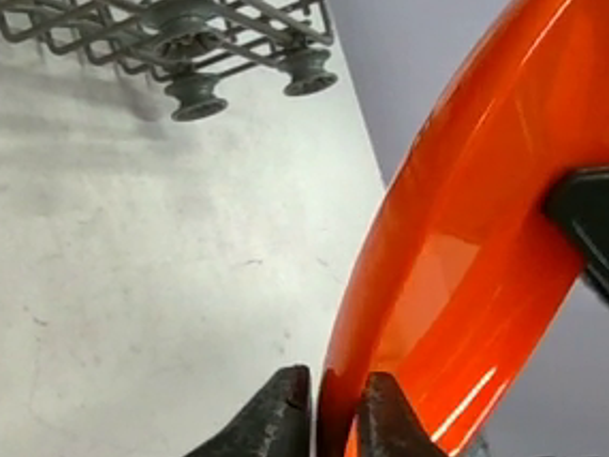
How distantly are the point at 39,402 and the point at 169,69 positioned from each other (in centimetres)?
18.9

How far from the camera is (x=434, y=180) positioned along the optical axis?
12.8 cm

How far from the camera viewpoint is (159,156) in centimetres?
45.0

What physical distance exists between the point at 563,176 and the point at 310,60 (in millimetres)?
241

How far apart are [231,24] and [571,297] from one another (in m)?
0.558

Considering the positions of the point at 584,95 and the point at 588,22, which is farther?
the point at 584,95

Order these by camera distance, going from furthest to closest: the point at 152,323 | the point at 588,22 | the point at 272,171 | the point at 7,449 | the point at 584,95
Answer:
the point at 272,171 > the point at 152,323 > the point at 7,449 > the point at 584,95 > the point at 588,22

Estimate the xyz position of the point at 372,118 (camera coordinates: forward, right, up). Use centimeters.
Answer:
(88.6, 7.2, 11.4)

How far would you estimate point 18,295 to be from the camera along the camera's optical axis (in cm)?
32.2

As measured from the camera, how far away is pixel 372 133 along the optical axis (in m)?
0.887

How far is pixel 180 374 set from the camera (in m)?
0.407

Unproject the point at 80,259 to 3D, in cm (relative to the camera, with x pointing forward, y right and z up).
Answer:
(36.3, -9.5, -1.4)

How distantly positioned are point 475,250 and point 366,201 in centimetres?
57.1

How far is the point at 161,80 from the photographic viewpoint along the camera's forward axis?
0.461 metres

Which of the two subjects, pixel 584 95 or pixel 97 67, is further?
pixel 97 67

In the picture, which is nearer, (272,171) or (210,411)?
(210,411)

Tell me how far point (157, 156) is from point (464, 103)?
1.090 ft

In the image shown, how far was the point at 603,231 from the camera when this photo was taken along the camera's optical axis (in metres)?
0.235

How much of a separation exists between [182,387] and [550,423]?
578 millimetres

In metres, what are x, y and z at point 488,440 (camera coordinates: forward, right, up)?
(0.102, 0.023, -0.026)

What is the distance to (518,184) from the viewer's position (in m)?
0.206

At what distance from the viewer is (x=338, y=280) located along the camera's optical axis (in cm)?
64.3

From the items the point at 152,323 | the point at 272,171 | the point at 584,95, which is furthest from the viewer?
the point at 272,171
